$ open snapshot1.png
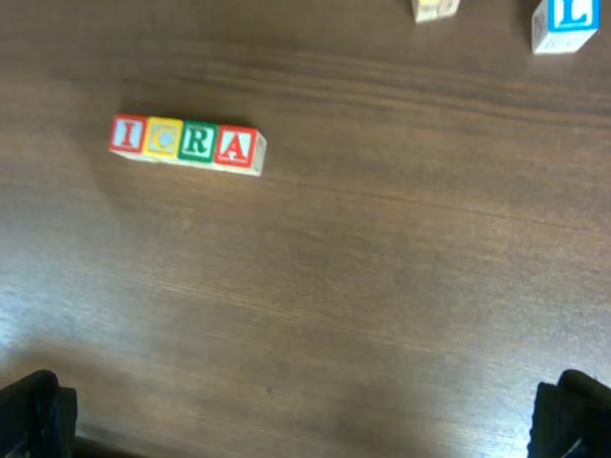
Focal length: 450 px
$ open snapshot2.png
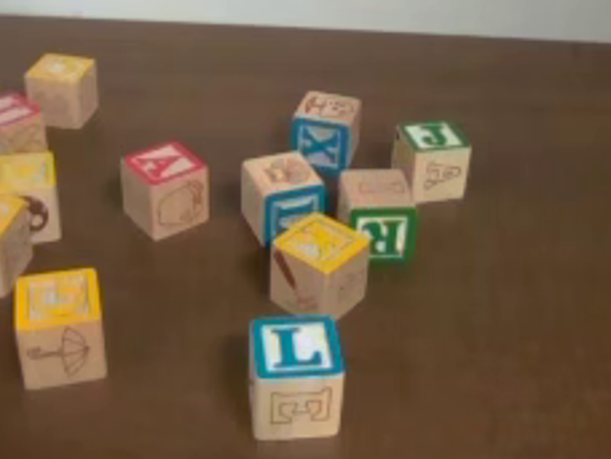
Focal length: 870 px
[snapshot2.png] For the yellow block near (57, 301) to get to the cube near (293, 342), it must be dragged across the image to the right.
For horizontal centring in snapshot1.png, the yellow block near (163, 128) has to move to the right.
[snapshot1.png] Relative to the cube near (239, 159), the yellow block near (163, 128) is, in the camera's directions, 6.1 cm to the left, 2.7 cm up and 1.4 cm forward.
